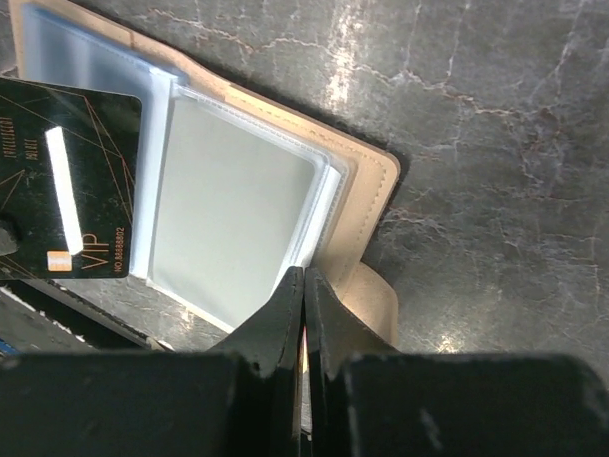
### What's the range from the camera to the black card near 37,184? Measure in inches. A rough figure will do.
approx. 6 in

### Which is more close to camera, the open holder near 376,187 or point 113,225?
the open holder near 376,187

### What depth would a depth sensor at the camera report for point 253,330? Measure in inches. A rough figure will do.
approx. 4 in

### Find the real distance, not the image one, between the open holder near 376,187 and the black card near 37,184. Measure in inches. A rough figure will do.
approx. 5 in

### Depth reading at point 522,229? Measure in inches. A rough figure will do.
approx. 5 in

